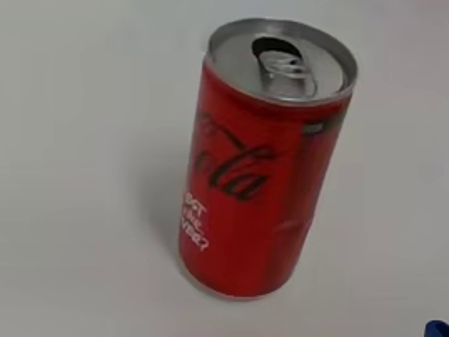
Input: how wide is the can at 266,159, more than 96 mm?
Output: No
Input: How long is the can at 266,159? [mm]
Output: 110
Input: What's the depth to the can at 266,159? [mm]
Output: 217
